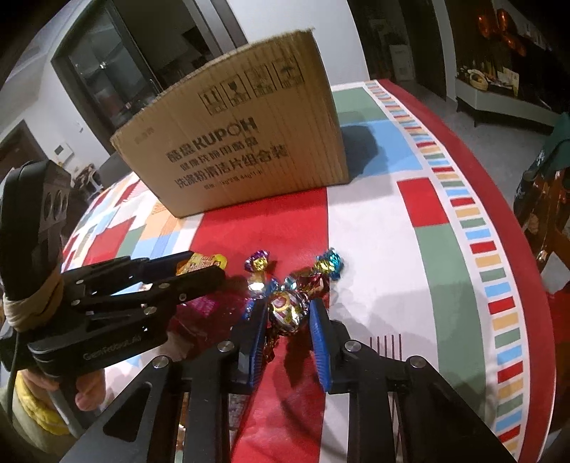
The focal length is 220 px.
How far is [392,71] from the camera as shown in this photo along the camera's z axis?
2126mm

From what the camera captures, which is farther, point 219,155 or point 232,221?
point 232,221

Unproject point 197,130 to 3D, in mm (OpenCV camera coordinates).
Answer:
(-82, -102, 166)

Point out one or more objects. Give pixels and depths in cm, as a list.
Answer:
- round foil-wrapped candy (285, 307): 11.8 cm

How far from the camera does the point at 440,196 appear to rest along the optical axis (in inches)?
6.44

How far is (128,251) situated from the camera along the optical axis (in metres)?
0.30

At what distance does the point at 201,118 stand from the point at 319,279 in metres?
0.16

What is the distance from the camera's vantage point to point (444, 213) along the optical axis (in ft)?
0.50

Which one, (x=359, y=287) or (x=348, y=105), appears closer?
(x=359, y=287)

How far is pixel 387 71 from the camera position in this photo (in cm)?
215.9

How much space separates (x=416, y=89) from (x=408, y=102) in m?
2.78

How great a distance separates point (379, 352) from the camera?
0.12 meters

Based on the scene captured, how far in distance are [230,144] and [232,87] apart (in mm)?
56

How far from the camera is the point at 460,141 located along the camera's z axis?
186mm

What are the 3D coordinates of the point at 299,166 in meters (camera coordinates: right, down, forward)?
(0.010, -0.073, 0.196)

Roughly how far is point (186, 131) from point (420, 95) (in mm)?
2868

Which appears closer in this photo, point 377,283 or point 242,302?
point 377,283

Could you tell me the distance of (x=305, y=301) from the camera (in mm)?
125
